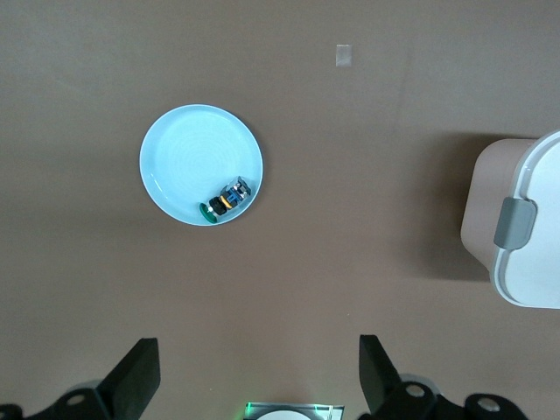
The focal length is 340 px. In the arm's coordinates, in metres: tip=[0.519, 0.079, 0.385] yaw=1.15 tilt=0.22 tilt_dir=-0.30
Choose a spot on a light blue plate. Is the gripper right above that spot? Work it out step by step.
Light blue plate: pixel (197, 148)
Going straight down, the gripper lands at: (268, 178)
Gap right in the picture ≈ -0.108 m
Gap up in the picture ≈ 0.051 m
Picture right, in the arm's axes = (cos(yaw), sin(yaw)) = (cos(1.15), sin(1.15)) = (0.408, 0.913)
Picture up, in the arm's axes = (-sin(yaw), cos(yaw)) = (-0.913, 0.408)
Move = gap right × picture right + gap up × picture up = -0.108 × (0.408, 0.913) + 0.051 × (-0.913, 0.408) = (-0.091, -0.078) m
New position = tip + move = (0.519, 0.079) + (-0.091, -0.078) = (0.428, 0.001) m
Distance to move = √((-0.091)² + (-0.078)²) = 0.120 m
Lined up (within 0.02 m)? 0.120 ≥ 0.02, so no
